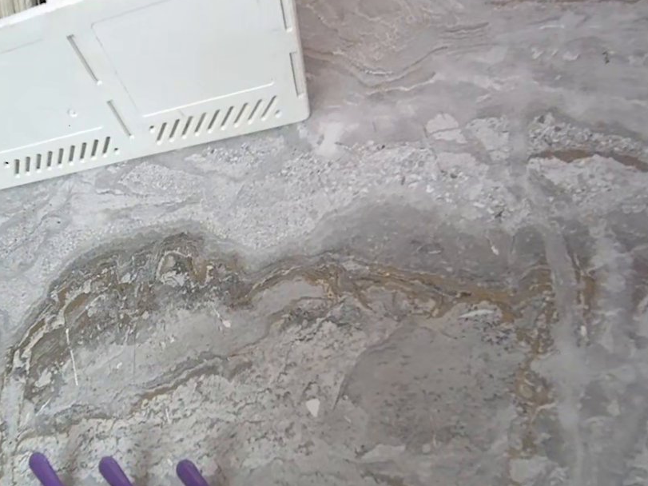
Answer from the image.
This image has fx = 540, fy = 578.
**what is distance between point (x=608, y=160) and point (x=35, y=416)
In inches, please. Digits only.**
10.0

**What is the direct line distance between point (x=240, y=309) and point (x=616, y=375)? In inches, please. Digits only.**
5.2

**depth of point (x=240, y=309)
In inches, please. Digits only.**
9.0

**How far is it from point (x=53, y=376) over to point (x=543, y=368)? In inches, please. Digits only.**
7.7

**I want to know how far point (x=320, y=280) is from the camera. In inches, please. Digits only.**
9.1

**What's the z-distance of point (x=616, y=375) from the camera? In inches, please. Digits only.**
8.2

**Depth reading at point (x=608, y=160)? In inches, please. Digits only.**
9.5

